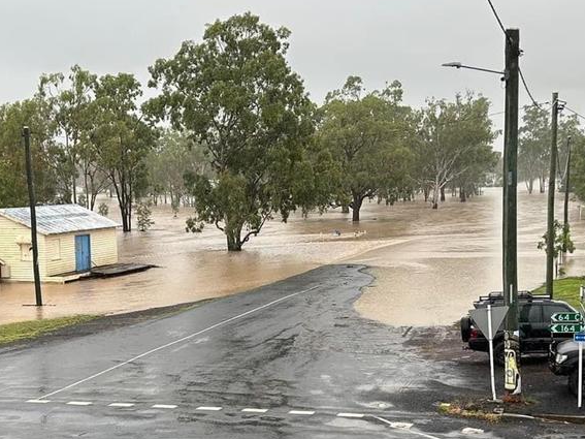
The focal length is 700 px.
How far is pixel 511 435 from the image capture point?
42.9ft

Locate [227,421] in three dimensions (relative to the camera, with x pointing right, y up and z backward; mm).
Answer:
(-1316, -4044, -14048)

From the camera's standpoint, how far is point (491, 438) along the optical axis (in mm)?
12888

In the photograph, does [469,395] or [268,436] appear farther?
[469,395]

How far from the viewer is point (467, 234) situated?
7264 centimetres

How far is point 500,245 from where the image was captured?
62.8m

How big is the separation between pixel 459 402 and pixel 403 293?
18201 millimetres

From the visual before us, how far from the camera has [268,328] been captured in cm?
2487

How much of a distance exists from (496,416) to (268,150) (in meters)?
45.1

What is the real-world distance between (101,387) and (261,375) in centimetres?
401

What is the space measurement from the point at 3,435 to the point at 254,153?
1818 inches

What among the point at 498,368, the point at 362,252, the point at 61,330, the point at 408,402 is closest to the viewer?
the point at 408,402

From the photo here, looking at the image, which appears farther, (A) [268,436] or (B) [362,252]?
(B) [362,252]

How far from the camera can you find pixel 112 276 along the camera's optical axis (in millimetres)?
45286

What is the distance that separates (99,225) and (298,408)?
1394 inches

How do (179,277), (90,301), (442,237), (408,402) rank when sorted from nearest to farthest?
(408,402), (90,301), (179,277), (442,237)

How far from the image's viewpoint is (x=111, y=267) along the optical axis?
4788 cm

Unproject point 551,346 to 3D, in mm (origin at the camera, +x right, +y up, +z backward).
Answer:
(6394, -3142, -17744)

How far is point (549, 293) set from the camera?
25891 mm

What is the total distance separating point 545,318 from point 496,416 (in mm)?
5297

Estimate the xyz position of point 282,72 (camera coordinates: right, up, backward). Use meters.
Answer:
(-0.91, 12.02, -57.45)

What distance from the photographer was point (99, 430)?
45.1 feet

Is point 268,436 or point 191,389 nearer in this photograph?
point 268,436
